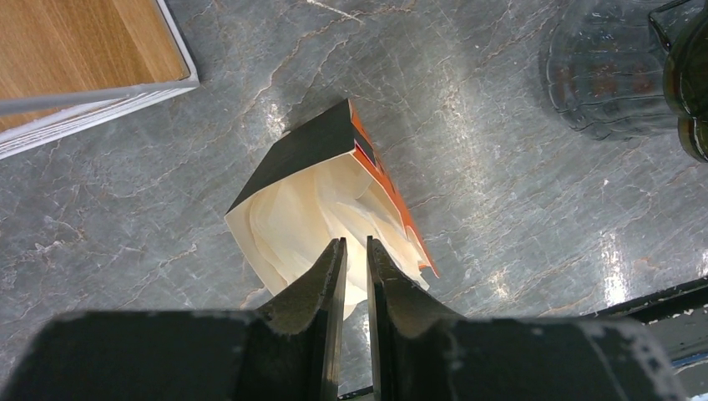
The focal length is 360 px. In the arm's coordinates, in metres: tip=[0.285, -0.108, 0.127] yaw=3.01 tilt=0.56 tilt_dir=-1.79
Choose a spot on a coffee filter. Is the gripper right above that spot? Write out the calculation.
Coffee filter: pixel (304, 219)
Where the gripper would land: (353, 232)
Error right in the image ≈ -0.021 m
Error up in the image ≈ 0.008 m
Image right, in the arm's axes = (cos(yaw), sin(yaw)) = (cos(3.01), sin(3.01)) = (-0.991, 0.131)
Image up, in the arm's axes = (-sin(yaw), cos(yaw)) = (-0.131, -0.991)
Move = error right × image right + error up × image up = -0.021 × (-0.991, 0.131) + 0.008 × (-0.131, -0.991) = (0.020, -0.011) m
Target = tip + move = (0.285, -0.108) + (0.020, -0.011) = (0.305, -0.119) m
Distance to move = √(0.020² + (-0.011)²) = 0.023 m
Lined up (within 0.02 m)? 0.023 ≥ 0.02, so no
